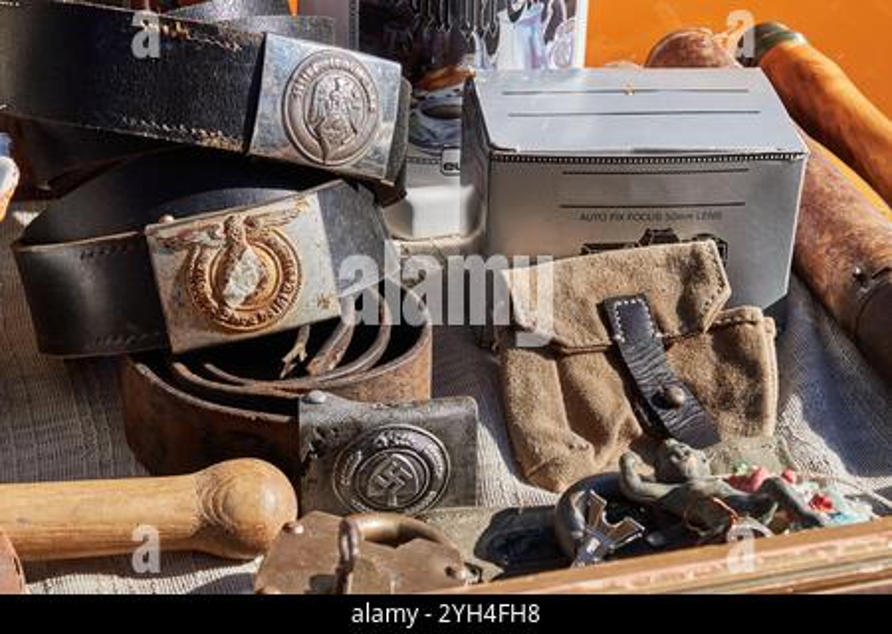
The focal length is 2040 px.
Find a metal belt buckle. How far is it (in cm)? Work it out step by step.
Pixel: (242, 272)
Opposite edges: (159, 290), (330, 254)
Span in the image = √((330 - 159)² + (290 - 254)²) = 175 px
Real span ≈ 6.1 cm
Distance from the camera = focal length · real span / span in the image = 2040 · 6.1 / 175 = 71.1 cm
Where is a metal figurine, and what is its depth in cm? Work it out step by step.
Pixel: (710, 494)
Opposite edges: (621, 472), (829, 524)
Span in the image = √((829 - 621)² + (524 - 472)²) = 214 px
Real span ≈ 7.0 cm
Distance from the camera = focal length · real span / span in the image = 2040 · 7.0 / 214 = 66.7 cm
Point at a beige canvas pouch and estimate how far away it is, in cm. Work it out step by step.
Pixel: (631, 359)
Opposite edges: (504, 383), (774, 333)
Span in the image = √((774 - 504)² + (383 - 333)²) = 275 px
Real span ≈ 10.3 cm
Distance from the camera = focal length · real span / span in the image = 2040 · 10.3 / 275 = 76.4 cm
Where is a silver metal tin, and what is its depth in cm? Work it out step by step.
Pixel: (637, 165)
Opposite edges: (466, 145), (799, 189)
Span in the image = √((799 - 466)² + (189 - 145)²) = 336 px
Real span ≈ 13.0 cm
Distance from the camera = focal length · real span / span in the image = 2040 · 13.0 / 336 = 78.9 cm
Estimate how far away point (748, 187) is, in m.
0.790
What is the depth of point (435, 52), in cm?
88.2
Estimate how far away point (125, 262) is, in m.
0.715
